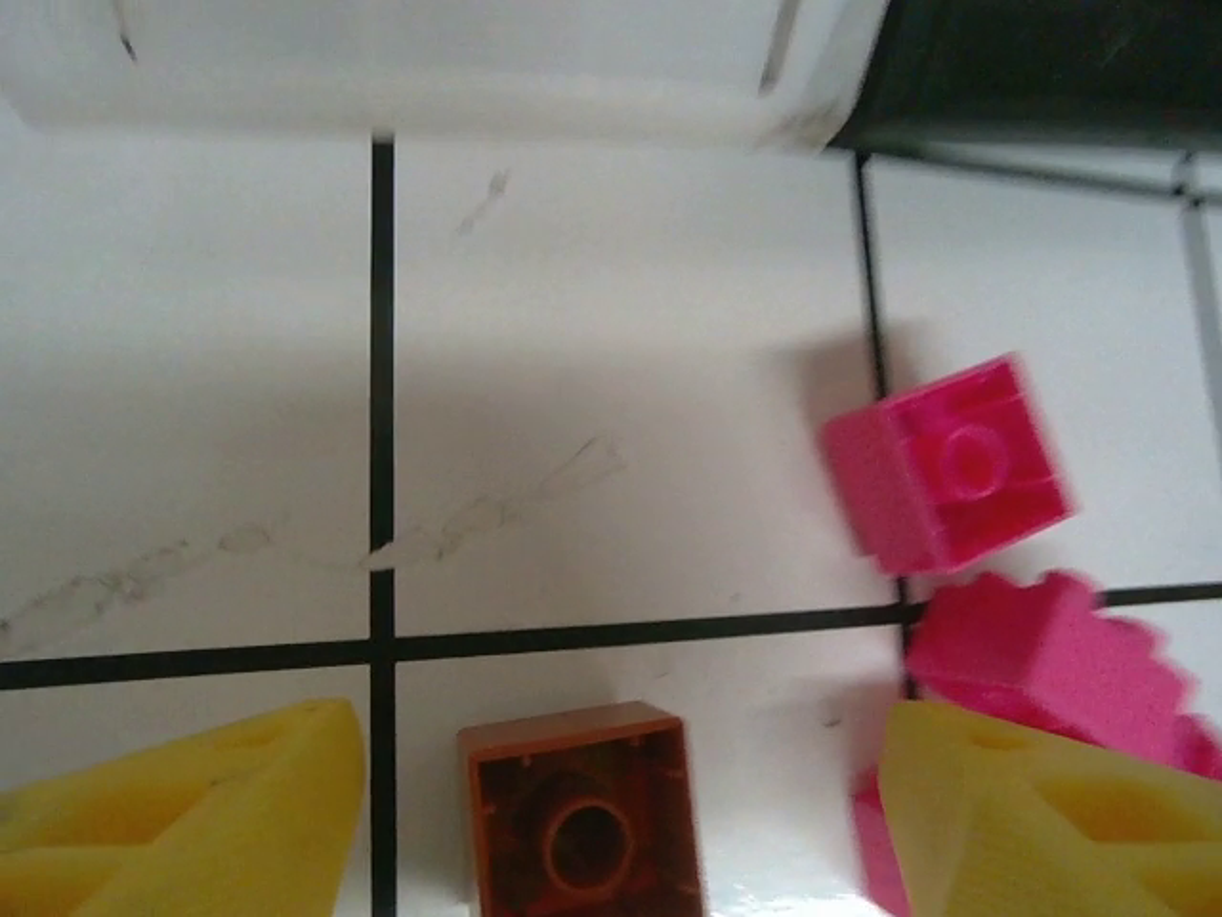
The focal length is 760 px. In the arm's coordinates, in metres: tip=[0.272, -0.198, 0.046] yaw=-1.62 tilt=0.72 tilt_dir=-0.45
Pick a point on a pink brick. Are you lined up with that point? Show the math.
Pink brick: at (949, 465)
Where the gripper would land if it went straight down: (575, 716)
Error right in the image ≈ 0.068 m
Error up in the image ≈ 0.041 m
Image right, in the arm's axes = (cos(yaw), sin(yaw)) = (cos(-1.62), sin(-1.62)) = (-0.049, -0.999)
Image up, in the arm's axes = (-sin(yaw), cos(yaw)) = (0.999, -0.049)
Move = error right * image right + error up * image up = 0.068 * (-0.049, -0.999) + 0.041 * (0.999, -0.049) = (0.038, -0.070) m
Target = tip + move = (0.272, -0.198) + (0.038, -0.070) = (0.310, -0.268) m
Distance to move = sqrt(0.038^2 + (-0.070)^2) = 0.080 m
Lined up (within 0.02 m)? 0.080 >= 0.02, so no
